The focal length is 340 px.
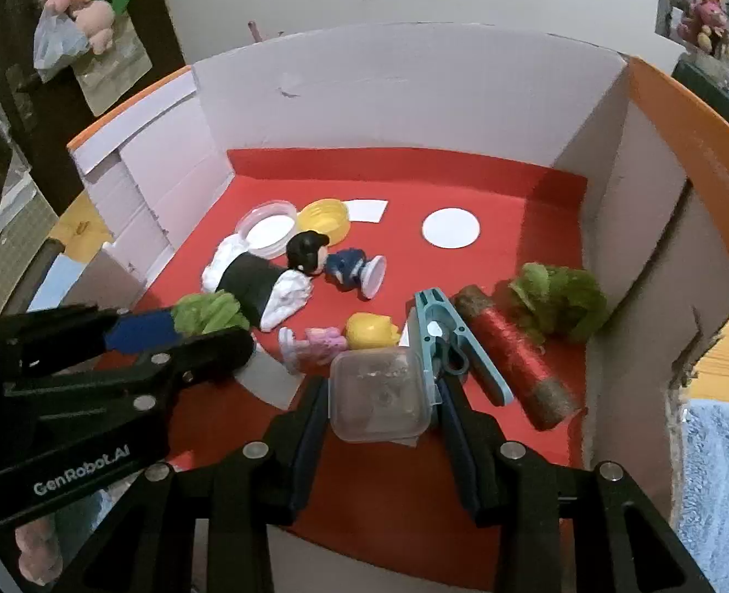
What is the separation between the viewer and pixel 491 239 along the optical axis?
17.4 cm

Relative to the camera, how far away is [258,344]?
0.16 metres

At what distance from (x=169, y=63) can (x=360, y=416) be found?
5.390 feet

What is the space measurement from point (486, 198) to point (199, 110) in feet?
0.69

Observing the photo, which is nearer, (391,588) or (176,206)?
(391,588)

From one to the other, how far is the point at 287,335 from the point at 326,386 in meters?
0.04

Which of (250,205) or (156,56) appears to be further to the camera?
(156,56)

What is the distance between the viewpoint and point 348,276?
15.8 cm

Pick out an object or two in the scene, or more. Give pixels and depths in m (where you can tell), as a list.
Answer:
- teal clip [458,345]: 0.131 m
- red spool [516,358]: 0.118 m
- clear lidded tub [382,402]

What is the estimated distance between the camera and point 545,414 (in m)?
0.11

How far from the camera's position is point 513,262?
163mm

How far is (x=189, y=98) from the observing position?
7.48 inches

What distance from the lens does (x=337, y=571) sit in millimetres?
92

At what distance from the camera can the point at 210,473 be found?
7.0 cm

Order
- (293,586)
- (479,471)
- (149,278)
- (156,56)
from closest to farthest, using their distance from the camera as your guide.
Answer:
(479,471), (293,586), (149,278), (156,56)

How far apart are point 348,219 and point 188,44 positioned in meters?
1.56

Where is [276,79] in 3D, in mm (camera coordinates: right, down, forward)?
(-57, -137, 178)

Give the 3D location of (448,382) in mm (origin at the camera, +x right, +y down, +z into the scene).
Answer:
(27, 28, 106)
